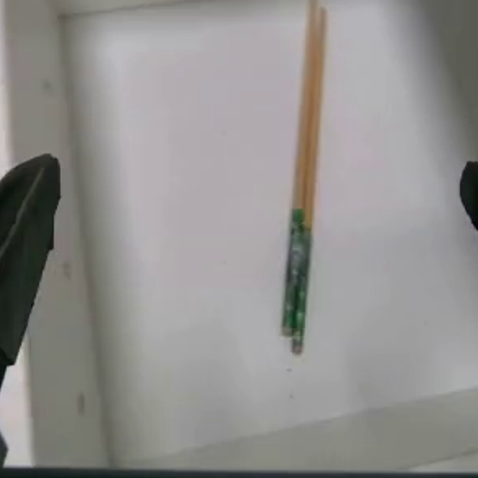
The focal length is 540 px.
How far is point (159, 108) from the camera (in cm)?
37.6
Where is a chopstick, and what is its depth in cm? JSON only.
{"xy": [300, 224], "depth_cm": 35.7}
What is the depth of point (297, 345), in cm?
33.1
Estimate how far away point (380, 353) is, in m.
0.335
